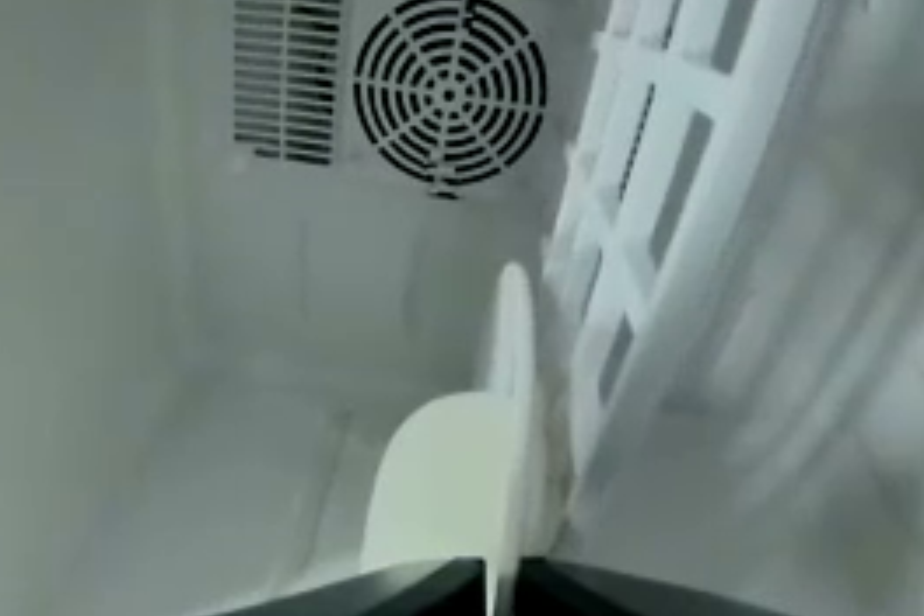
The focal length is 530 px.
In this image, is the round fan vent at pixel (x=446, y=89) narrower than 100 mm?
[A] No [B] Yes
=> [B]
